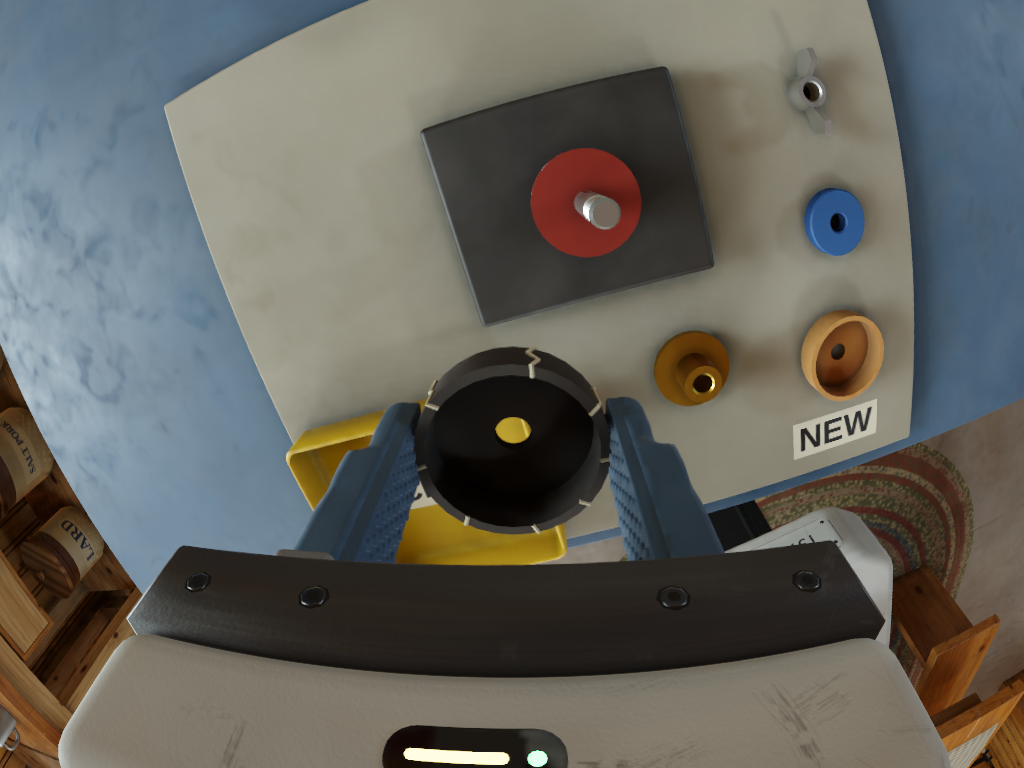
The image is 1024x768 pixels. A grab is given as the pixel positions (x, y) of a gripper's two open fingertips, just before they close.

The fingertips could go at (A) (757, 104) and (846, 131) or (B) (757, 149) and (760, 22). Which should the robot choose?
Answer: A

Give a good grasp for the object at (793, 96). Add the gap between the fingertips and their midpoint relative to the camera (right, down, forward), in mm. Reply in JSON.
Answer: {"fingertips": [[773, 86], [833, 99]], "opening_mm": 40, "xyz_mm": [162, -161, 234]}

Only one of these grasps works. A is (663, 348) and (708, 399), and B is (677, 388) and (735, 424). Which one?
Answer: A

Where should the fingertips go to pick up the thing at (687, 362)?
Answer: [[639, 379], [740, 353]]

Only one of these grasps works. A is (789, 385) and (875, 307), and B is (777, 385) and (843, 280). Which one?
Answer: A

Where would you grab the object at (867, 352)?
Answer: [[805, 401], [868, 300]]

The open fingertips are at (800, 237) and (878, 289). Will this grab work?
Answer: No

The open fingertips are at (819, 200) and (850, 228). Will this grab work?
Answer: No

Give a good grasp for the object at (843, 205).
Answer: [[821, 270], [839, 170]]

